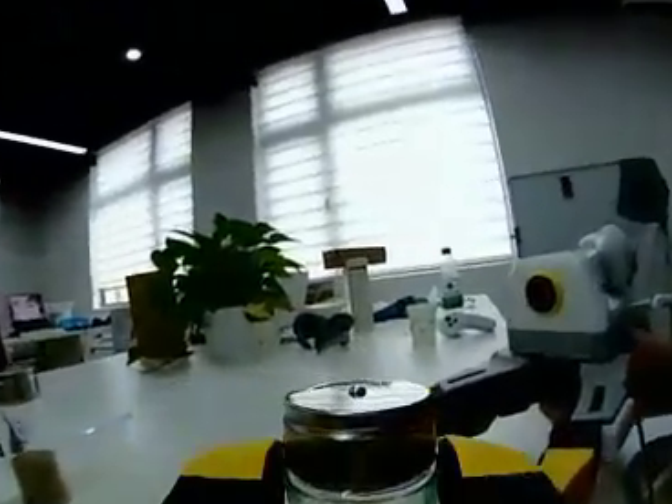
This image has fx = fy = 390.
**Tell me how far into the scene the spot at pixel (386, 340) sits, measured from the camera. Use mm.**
~934 mm

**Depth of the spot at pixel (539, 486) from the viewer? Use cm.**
~6.4 cm

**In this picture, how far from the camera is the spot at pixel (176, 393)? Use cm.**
~60.9 cm

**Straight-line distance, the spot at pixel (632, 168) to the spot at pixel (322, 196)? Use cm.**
~200.2 cm

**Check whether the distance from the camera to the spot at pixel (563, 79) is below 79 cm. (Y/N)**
N

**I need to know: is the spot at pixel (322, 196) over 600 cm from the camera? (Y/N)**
N

